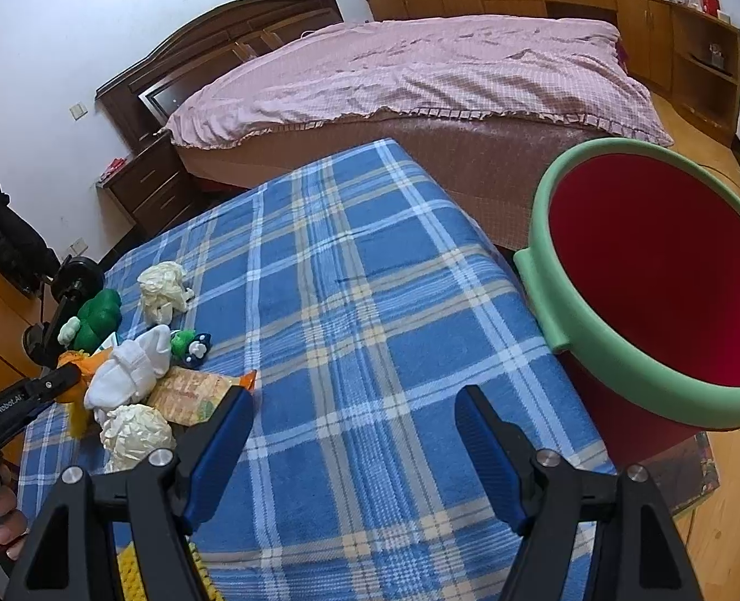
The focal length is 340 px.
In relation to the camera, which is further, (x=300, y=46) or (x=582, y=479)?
(x=300, y=46)

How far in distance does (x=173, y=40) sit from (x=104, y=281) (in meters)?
2.024

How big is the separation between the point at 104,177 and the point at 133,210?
0.997 ft

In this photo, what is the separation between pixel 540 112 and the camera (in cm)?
51.3

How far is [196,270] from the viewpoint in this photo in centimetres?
31.4

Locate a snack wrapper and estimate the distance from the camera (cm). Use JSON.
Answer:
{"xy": [197, 394], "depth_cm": 18.6}

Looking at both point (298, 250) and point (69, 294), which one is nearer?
point (298, 250)

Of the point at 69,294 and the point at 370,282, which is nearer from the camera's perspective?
the point at 370,282

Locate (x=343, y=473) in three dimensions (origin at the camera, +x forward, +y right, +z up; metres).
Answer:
(0.156, -0.013, -0.087)

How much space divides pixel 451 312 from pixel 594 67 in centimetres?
71.7

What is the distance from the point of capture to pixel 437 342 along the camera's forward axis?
189mm

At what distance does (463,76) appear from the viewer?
24.07 inches

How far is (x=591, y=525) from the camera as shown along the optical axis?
0.102 meters

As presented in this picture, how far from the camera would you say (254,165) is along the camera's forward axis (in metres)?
1.150

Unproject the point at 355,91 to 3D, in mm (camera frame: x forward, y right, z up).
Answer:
(791, -34, 565)

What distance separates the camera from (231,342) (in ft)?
0.773

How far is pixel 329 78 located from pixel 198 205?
1.104 m

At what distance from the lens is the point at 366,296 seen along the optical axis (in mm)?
226
